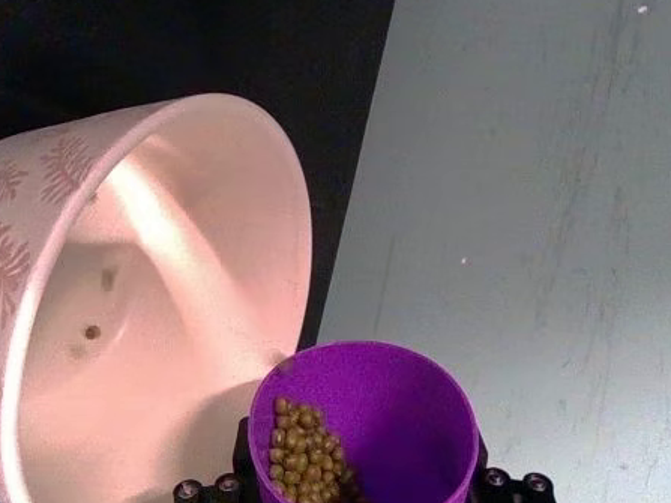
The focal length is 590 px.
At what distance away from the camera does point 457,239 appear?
714mm

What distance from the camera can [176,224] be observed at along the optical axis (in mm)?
229

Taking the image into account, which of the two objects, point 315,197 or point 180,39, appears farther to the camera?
point 315,197

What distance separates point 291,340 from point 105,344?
0.238 feet

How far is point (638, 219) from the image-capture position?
647mm

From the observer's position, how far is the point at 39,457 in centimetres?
17.9

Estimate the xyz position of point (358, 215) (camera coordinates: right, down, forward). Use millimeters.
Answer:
(29, -47, 763)

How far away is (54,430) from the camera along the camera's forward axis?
197 mm

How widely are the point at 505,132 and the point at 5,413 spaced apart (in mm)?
671

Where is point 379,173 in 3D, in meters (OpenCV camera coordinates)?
(0.056, -0.101, 0.758)

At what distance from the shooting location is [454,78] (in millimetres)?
734

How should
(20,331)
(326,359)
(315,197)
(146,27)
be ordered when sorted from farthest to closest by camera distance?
(315,197), (146,27), (326,359), (20,331)

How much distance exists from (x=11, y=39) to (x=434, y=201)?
594 millimetres

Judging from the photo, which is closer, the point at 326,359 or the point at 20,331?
the point at 20,331

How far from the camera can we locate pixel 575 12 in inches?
27.11

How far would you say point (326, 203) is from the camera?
41.0 cm

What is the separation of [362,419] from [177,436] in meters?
0.080

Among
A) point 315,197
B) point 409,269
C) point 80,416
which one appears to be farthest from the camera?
point 409,269

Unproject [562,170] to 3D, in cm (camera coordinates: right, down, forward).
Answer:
(25.9, -9.3, 67.9)

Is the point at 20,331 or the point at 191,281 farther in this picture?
the point at 191,281

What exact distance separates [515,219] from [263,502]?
1.983ft

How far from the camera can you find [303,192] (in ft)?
0.698

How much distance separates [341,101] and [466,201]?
13.91 inches
